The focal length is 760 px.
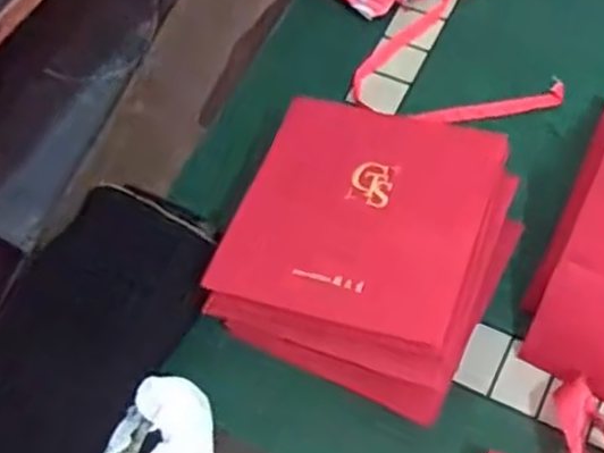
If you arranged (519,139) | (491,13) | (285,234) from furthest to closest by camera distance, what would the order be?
(491,13), (519,139), (285,234)

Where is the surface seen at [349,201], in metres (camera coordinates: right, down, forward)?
(0.029, -0.015, 0.450)

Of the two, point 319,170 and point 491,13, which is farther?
point 491,13

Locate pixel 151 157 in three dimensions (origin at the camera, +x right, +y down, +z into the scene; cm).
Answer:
(-10.5, -5.1, 58.7)

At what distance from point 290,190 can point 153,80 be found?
209 mm

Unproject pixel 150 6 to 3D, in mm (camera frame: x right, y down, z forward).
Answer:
(-112, -169, 610)

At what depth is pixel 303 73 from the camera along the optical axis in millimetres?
598

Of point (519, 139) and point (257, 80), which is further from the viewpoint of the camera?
point (257, 80)

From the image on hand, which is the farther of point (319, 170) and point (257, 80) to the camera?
point (257, 80)

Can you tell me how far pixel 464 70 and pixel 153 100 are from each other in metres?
0.236

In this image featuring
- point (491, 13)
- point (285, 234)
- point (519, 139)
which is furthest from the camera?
point (491, 13)

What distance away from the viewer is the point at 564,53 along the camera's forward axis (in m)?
0.552

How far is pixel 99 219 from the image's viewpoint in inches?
20.94

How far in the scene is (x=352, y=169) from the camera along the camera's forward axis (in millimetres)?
458

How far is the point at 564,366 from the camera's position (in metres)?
0.431

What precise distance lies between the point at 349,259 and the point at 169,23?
292mm

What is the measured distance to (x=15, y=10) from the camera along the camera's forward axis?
0.461 m

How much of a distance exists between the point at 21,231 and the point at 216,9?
21.9 centimetres

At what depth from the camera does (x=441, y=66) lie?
0.549 m

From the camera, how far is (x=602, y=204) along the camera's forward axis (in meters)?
0.416

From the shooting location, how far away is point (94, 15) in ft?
1.891

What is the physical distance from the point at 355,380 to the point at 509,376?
9.3 cm

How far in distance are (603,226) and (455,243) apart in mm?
86
